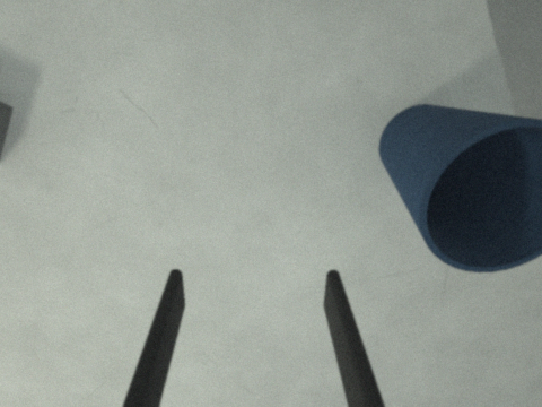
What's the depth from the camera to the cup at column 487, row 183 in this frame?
8.0 inches.
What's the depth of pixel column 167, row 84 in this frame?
8.4 inches.
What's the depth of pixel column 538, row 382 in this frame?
13.2 inches.
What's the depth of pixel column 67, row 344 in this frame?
11.7 inches.
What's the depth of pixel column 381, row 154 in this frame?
9.1 inches.
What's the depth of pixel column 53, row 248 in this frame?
10.2 inches.
